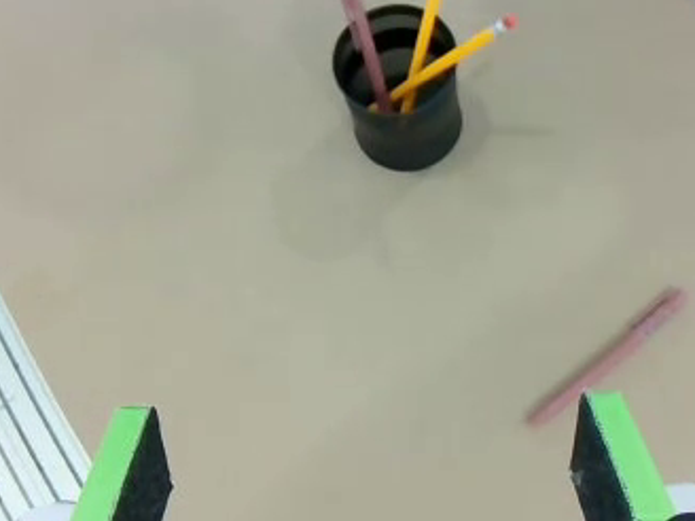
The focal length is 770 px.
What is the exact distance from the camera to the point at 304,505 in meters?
0.517

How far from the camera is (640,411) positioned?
49.2 centimetres

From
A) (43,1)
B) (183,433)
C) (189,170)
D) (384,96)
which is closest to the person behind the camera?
(384,96)

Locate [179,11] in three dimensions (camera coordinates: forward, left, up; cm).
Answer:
(64.3, 14.9, 21.7)

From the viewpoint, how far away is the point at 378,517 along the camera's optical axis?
50.6 cm

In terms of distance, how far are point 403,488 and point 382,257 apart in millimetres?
164

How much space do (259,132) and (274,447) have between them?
243 millimetres

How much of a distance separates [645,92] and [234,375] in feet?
1.229

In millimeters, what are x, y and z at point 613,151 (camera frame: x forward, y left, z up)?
(542, -197, 79)

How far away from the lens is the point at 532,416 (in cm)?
50.5

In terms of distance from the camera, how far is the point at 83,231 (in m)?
0.602

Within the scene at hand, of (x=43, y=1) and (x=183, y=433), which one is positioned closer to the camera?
(x=183, y=433)

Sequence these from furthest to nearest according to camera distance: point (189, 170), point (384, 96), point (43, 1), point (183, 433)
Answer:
point (43, 1) > point (189, 170) > point (183, 433) > point (384, 96)

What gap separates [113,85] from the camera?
2.077ft

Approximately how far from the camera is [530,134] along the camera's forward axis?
557 millimetres

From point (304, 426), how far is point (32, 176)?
0.318 meters

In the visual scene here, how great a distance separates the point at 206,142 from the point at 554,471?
361mm

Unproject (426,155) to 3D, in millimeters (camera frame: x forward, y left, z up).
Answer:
(547, -57, 75)

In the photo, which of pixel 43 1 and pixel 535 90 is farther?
pixel 43 1

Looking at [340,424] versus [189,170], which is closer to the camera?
[340,424]

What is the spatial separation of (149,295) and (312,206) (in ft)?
0.468

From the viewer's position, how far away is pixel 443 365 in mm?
525

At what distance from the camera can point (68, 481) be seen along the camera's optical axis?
692 mm
